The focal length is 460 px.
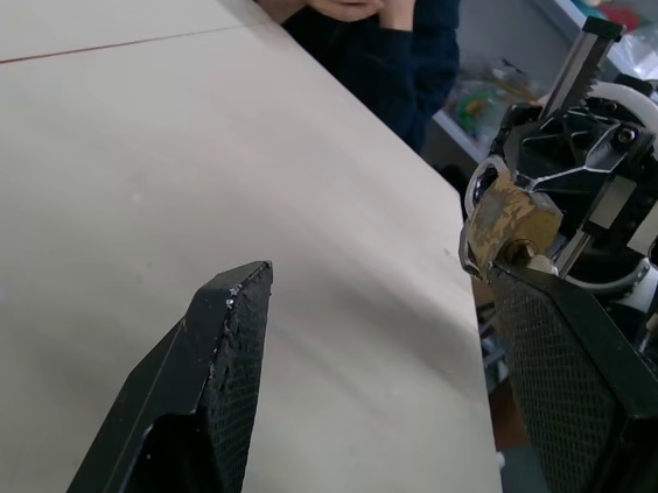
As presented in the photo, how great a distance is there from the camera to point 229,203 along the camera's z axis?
0.29 meters

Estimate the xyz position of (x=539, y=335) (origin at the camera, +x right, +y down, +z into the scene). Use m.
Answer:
(0.035, 0.015, 0.077)

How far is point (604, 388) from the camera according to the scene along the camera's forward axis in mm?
60

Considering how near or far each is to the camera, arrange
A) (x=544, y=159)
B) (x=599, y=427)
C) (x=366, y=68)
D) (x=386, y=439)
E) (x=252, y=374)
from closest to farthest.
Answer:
(x=599, y=427)
(x=252, y=374)
(x=544, y=159)
(x=386, y=439)
(x=366, y=68)

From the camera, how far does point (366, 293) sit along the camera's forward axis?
0.33 m

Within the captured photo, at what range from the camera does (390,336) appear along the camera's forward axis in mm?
312

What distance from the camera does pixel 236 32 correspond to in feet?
1.70

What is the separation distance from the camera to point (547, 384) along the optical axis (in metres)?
0.07

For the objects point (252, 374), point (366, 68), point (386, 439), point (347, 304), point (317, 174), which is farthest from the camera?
point (366, 68)

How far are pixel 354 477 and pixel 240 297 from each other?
0.545 feet

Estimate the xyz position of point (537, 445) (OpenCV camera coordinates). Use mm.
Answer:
(35, 34, 76)

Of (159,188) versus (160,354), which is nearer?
(160,354)

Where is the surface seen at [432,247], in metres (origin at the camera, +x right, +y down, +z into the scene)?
(0.109, 0.001, 0.484)

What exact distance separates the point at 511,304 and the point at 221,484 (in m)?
0.06

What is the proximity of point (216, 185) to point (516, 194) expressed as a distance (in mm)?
221

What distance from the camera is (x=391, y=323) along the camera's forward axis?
12.78 inches

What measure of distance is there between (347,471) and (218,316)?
0.552ft

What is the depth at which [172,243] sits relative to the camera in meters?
0.23

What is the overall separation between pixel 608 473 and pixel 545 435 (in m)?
0.01

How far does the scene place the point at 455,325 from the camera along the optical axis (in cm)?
39.4

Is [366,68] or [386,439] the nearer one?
[386,439]

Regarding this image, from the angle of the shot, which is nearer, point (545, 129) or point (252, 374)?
point (252, 374)

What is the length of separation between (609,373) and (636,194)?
4.49 inches
